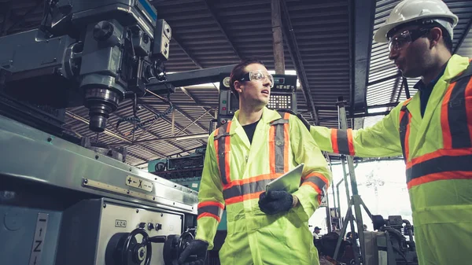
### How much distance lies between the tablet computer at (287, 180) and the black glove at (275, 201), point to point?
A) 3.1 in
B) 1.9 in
A

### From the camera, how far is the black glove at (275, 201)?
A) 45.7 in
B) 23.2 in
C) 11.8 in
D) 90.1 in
A

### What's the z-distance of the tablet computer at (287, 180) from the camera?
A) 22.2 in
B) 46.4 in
B

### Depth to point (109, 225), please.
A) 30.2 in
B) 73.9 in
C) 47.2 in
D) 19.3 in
C

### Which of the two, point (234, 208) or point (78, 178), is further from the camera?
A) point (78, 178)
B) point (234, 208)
B

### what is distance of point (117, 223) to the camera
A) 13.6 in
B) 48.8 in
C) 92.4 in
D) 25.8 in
B

